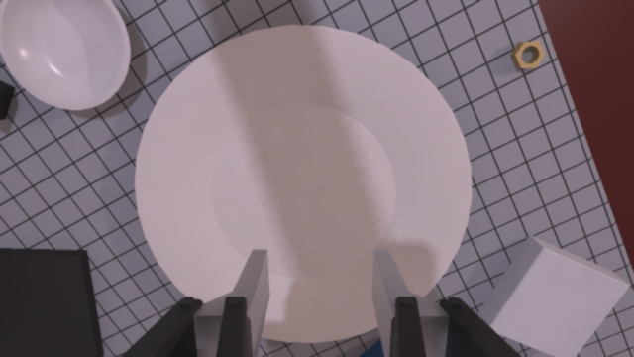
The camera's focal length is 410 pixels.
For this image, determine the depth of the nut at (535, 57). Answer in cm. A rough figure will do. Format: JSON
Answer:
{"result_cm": 26}
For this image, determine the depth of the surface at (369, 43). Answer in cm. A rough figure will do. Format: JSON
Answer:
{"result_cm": 25}
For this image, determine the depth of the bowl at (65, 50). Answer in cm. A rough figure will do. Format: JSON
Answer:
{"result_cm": 27}
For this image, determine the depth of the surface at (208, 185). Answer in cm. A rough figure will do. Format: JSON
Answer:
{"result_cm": 29}
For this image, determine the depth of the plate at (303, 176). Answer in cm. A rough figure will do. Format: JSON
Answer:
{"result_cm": 29}
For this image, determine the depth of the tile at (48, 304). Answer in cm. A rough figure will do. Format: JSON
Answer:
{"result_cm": 32}
